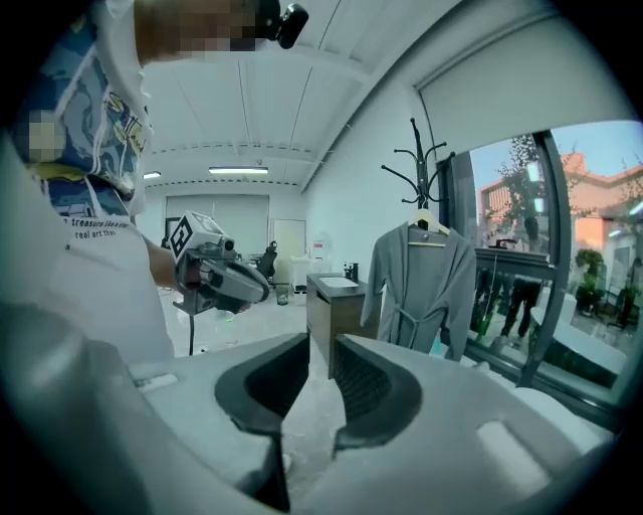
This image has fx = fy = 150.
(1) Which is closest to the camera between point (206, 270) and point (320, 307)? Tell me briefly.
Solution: Going with point (206, 270).
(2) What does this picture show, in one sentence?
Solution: A fisheye view past a gripper's black-padded jaws shows a bright white room with a person holding a grey handheld device on the left and a grey robe hanging near large windows on the right.
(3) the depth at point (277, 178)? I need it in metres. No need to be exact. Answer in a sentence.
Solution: I'd say 3.9 m.
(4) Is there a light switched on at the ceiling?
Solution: Yes, a ceiling light is glowing towards the back of the room.
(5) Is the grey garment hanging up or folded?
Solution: Hanging up
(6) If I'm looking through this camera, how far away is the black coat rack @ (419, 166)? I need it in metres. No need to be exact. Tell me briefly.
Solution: Looks like 0.6 m.
